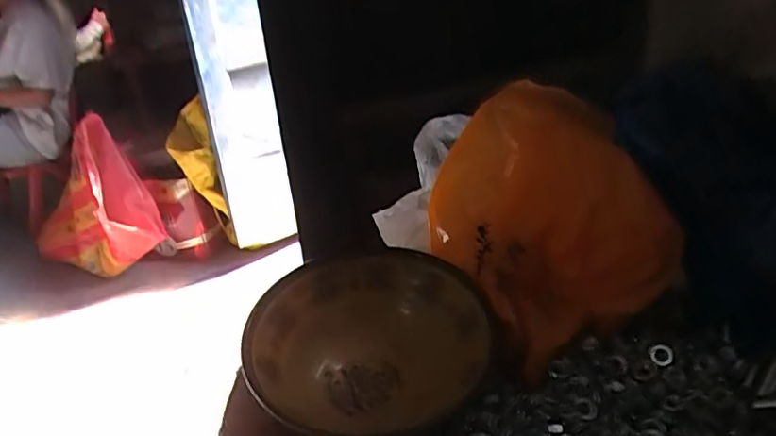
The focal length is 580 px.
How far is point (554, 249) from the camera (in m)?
0.41
